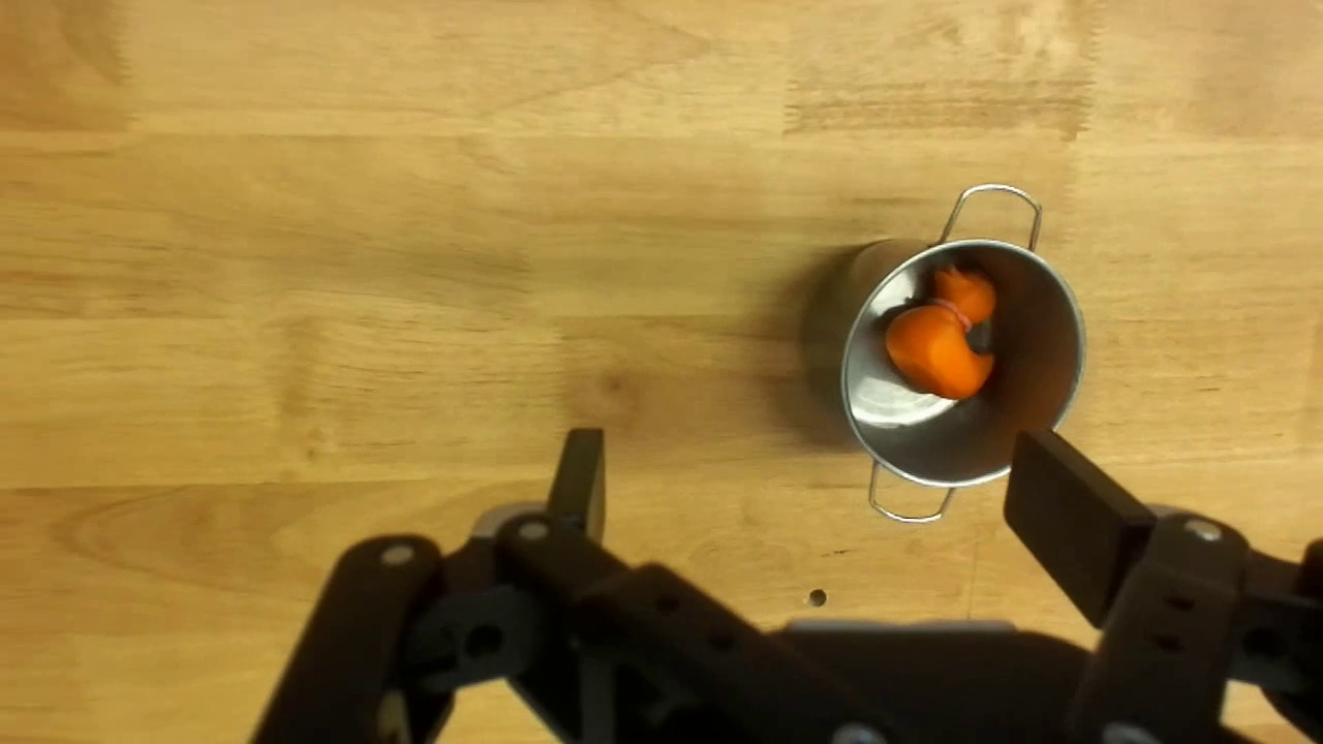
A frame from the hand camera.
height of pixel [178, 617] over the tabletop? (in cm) 0.0
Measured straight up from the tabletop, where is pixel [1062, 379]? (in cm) 6.4
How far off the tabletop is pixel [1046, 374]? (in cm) 5.3
